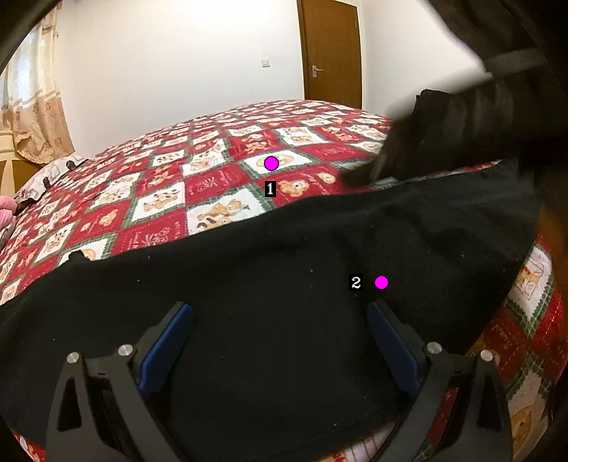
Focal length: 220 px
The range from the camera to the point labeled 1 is 0.285 meters.
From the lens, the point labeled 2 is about 0.115 meters away.
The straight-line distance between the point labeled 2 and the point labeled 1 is 0.226 meters.
